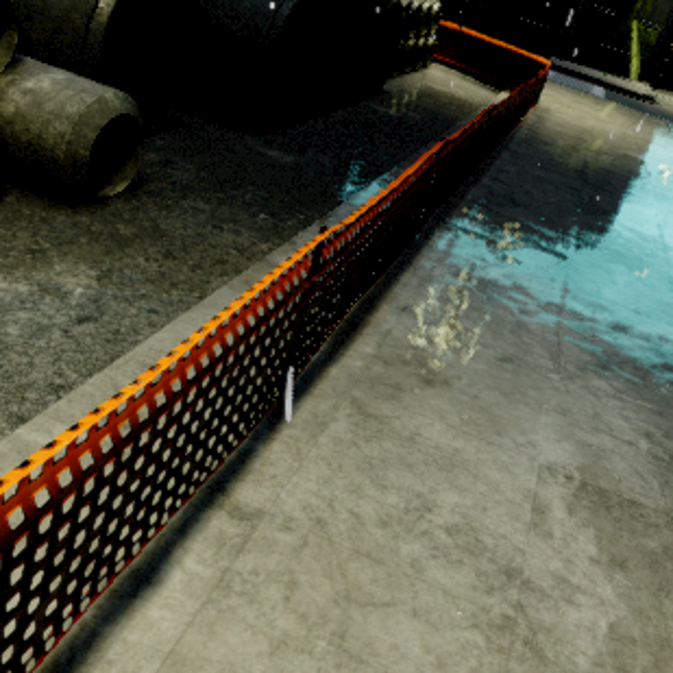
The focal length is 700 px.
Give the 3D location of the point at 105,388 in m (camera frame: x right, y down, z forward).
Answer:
(-1.22, 0.26, 3.99)

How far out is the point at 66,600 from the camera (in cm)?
253

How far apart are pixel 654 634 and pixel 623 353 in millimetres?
3005

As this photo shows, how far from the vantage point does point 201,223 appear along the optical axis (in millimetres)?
6456

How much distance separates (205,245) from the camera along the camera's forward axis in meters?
6.10

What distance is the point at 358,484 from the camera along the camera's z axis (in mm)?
3764

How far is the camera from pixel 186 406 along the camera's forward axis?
9.06 ft

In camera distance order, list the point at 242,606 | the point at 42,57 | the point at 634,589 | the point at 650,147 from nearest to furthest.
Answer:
the point at 242,606
the point at 634,589
the point at 42,57
the point at 650,147

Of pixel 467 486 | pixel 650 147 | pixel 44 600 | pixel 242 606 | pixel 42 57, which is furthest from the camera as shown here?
pixel 650 147

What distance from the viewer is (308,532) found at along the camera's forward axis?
342cm

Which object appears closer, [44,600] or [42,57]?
[44,600]

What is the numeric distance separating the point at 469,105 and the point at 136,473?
48.3ft

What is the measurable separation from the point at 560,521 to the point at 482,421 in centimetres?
86

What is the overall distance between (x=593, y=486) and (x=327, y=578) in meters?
1.87

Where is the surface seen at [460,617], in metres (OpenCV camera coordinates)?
(0.57, 1.24, 3.18)

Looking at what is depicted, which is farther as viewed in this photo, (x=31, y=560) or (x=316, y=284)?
(x=316, y=284)

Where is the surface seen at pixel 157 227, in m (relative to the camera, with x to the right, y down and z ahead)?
(-1.50, -0.96, 6.17)

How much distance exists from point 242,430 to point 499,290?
3537 millimetres

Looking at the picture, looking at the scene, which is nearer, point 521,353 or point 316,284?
point 316,284

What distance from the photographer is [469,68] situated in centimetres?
1916

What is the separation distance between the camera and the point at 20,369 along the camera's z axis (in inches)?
166

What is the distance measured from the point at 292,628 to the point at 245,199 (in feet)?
16.5

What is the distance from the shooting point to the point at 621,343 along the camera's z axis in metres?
6.03
